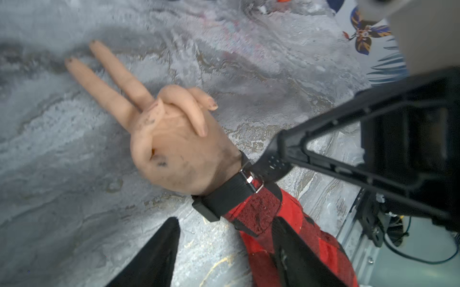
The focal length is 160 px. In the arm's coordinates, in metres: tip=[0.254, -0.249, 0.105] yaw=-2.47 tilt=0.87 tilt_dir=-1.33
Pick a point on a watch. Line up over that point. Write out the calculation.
Watch: at (214, 204)
Where the gripper would land: (188, 209)
Offset right in the image ≈ 0.009 m
Offset up in the image ≈ 0.008 m
Image right, in the arm's axes = (cos(yaw), sin(yaw)) = (cos(-2.47), sin(-2.47)) = (-0.783, -0.622)
Image up, in the arm's axes = (-sin(yaw), cos(yaw)) = (0.622, -0.783)
Move = offset right · image right + offset up · image up = 0.009 · (-0.783, -0.622) + 0.008 · (0.622, -0.783) = (-0.002, -0.012) m
Goal = tip + move = (0.254, -0.249) + (-0.002, -0.012) = (0.252, -0.261) m
Length of the move = √((-0.002)² + (-0.012)²) = 0.012 m
Lined up before moving (within 0.02 m)? 0.012 < 0.02, so yes
